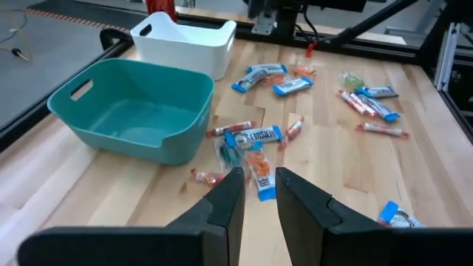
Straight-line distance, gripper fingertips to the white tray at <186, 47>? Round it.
I estimate 40 cm.

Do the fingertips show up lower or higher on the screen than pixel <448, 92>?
In the image, the fingertips appear lower than pixel <448, 92>.

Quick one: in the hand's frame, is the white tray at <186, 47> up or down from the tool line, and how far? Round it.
You'd move 6 cm up.

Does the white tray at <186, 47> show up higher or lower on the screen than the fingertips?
The white tray at <186, 47> is higher in the picture.

